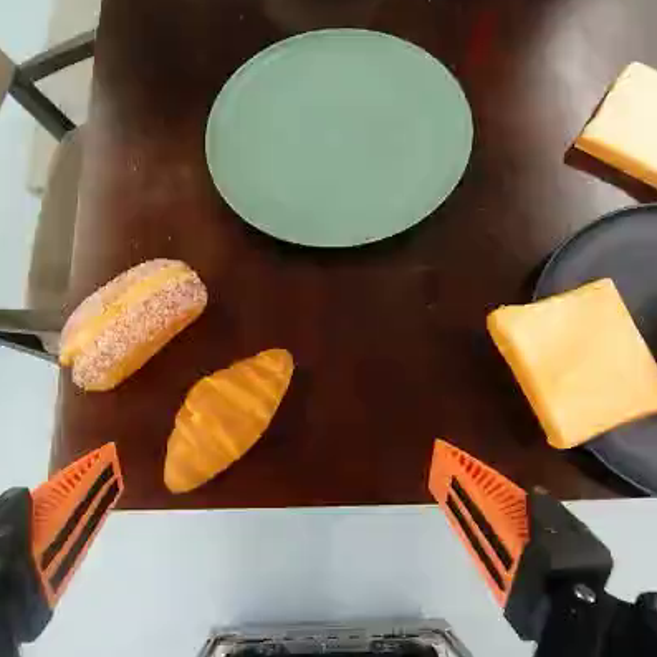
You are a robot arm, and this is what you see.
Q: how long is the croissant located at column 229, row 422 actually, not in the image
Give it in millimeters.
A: My estimate is 136 millimeters.
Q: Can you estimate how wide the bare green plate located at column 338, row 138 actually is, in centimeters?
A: I'd put it at 25.4 centimeters.
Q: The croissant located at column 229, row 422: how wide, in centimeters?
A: 6.6 centimeters, roughly.
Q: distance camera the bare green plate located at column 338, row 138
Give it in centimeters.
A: Roughly 38.7 centimeters.
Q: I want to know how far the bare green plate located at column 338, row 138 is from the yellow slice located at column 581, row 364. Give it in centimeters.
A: Just about 29.4 centimeters.
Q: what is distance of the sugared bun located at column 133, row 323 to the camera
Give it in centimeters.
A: The depth is 31.0 centimeters.
